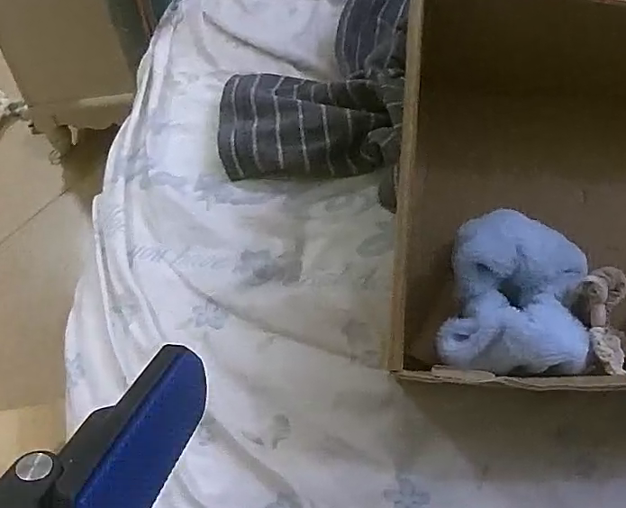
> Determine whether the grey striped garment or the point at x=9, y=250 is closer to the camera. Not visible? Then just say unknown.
the grey striped garment
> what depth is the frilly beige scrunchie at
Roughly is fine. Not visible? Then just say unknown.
24 centimeters
